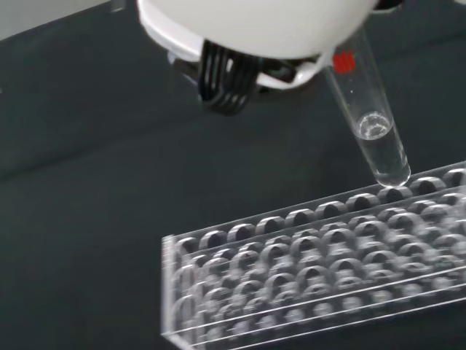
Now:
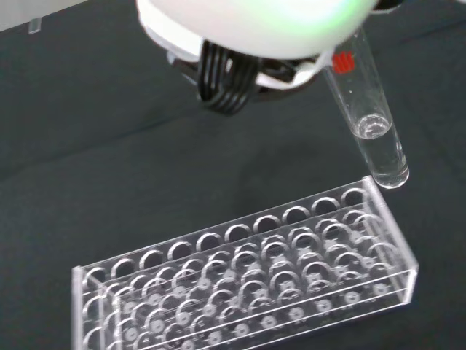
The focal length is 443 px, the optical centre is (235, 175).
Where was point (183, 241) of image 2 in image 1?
[272, 216]
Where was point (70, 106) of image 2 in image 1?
[151, 83]
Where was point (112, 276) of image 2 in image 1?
[200, 247]
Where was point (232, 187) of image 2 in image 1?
[316, 166]
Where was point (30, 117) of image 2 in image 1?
[113, 93]
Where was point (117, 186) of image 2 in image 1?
[198, 161]
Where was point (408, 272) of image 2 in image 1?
out of view
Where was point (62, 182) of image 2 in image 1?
[145, 156]
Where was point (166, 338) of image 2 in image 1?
[251, 312]
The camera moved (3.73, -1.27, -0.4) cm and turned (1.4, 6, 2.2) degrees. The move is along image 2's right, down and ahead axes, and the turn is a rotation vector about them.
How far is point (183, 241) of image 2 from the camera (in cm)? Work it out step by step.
Match in image 1: (272, 216)
Lens distortion: small
Corrected for the turn = (272, 216) rotated by (-1.4, -6, -2.2) degrees = (227, 226)
Shift in x = 227 - 183 = 44 px
Pixels from centre = 227 - 235 = -8 px
Depth = (focal length × move right - pixels from centre × move ahead) / shift = (443 × 3.73 - (-8) × (-0.4)) / 44 = (1652.39 - 3.2) / 44 = 1649.19 / 44 = 37.5 cm
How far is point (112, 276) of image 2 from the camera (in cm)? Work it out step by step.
Match in image 1: (200, 247)
Lens distortion: small
Corrected for the turn = (200, 247) rotated by (-1.4, -6, -2.2) degrees = (156, 261)
Shift in x = 156 - 112 = 44 px
Pixels from centre = 156 - 235 = -79 px
Depth = (focal length × move right - pixels from centre × move ahead) / shift = (443 × 3.73 - (-79) × (-0.4)) / 44 = (1652.39 - 31.6) / 44 = 1620.79 / 44 = 36.8 cm
